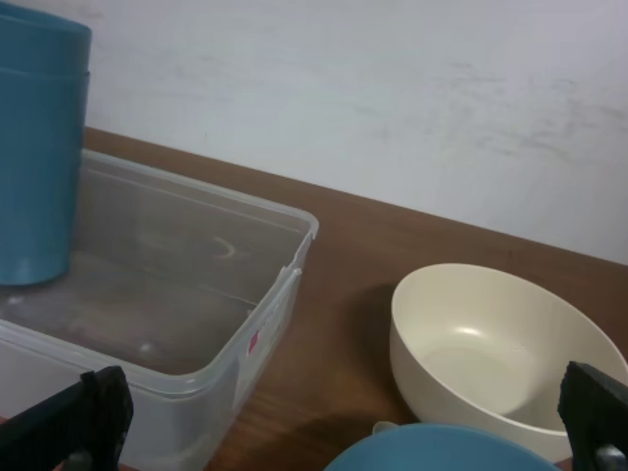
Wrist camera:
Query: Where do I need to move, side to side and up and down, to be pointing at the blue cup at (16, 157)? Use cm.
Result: Left: 21.5 cm, up: 0.1 cm.
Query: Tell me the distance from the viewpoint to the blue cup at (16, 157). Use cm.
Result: 28.2 cm.
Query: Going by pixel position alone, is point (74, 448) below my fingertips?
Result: Yes.
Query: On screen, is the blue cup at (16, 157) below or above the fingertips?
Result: Above.
